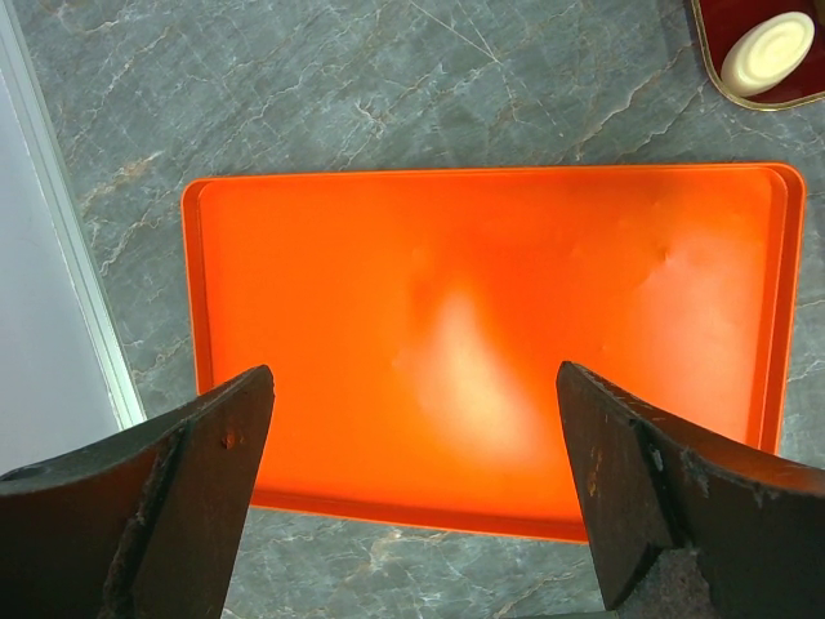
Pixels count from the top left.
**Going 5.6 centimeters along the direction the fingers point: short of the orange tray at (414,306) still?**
Yep.

